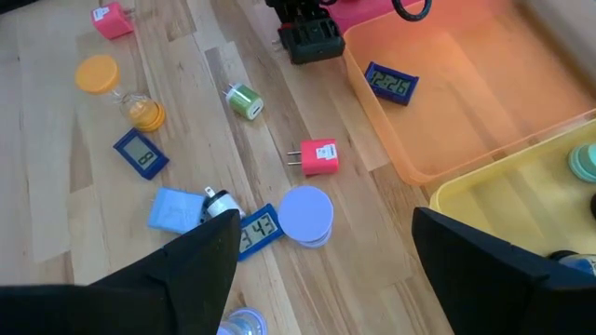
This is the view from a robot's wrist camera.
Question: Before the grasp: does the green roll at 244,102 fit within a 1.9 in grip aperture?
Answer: Yep.

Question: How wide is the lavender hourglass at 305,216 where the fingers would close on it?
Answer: Close to 1.7 in.

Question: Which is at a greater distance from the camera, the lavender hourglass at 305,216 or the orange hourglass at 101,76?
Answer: The orange hourglass is further away.

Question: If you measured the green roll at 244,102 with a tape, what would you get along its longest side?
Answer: close to 1.8 in

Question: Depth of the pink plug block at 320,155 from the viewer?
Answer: 12.6 in.

